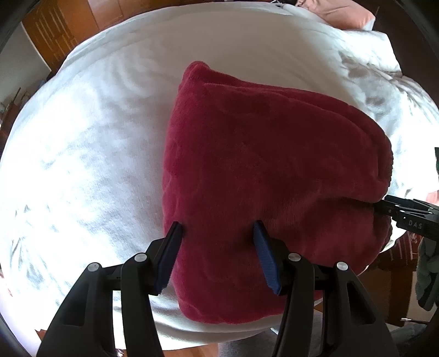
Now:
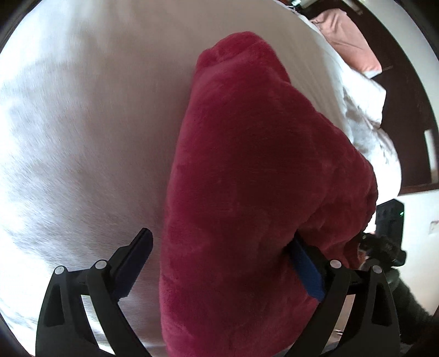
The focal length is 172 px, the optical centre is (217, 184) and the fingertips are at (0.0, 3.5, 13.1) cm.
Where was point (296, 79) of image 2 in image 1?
[272, 68]
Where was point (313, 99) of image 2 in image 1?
[297, 78]
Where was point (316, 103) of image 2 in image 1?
[301, 80]
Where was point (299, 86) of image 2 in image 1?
[276, 73]
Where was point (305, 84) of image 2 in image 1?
[284, 68]
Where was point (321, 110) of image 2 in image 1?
[307, 85]
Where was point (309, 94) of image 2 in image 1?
[291, 76]
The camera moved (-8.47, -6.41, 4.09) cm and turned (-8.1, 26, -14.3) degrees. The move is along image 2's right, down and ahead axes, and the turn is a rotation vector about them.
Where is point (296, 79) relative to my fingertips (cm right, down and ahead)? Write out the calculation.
In image 1: (272, 68)
Lens distortion: significant, but it mostly cancels in the depth
With the camera's turn undone = (272, 68) rotated by (8.1, -26, 14.3) degrees = (225, 49)
Parallax in x = 225 - 296 = -71 px
Pixels from centre = 225 - 217 = 8 px
Depth = (focal length · move right - pixels from centre · move ahead) / parallax = (172 · (-8.47) - 8 · 4.09) / (-71) = (-1456.84 - 32.72) / (-71) = -1489.56 / (-71) = 21.0 cm
Right of the camera ≈ 12.4 cm
Down from the camera ≈ -16.3 cm
From the fingertips = (right, down, depth) - fingertips = (12.4, -16.3, 21.0) - (0.0, 3.5, 13.1) = (12.4, -19.8, 7.9) cm
If I closed now, would that point be between the fingertips? no
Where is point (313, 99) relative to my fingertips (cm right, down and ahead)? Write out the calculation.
In image 1: (297, 78)
Lens distortion: significant, but it mostly cancels in the depth
With the camera's turn undone = (297, 78) rotated by (8.1, -26, 14.3) degrees = (242, 72)
Parallax in x = 242 - 313 = -71 px
Pixels from centre = 242 - 217 = 25 px
Depth = (focal length · move right - pixels from centre · move ahead) / parallax = (172 · (-8.47) - 25 · 4.09) / (-71) = (-1456.84 - 102.25) / (-71) = -1559.09 / (-71) = 22.0 cm
Right of the camera ≈ 15.7 cm
Down from the camera ≈ -13.8 cm
From the fingertips = (right, down, depth) - fingertips = (15.7, -13.8, 22.0) - (0.0, 3.5, 13.1) = (15.7, -17.3, 8.9) cm
If I closed now, would that point be between the fingertips? no
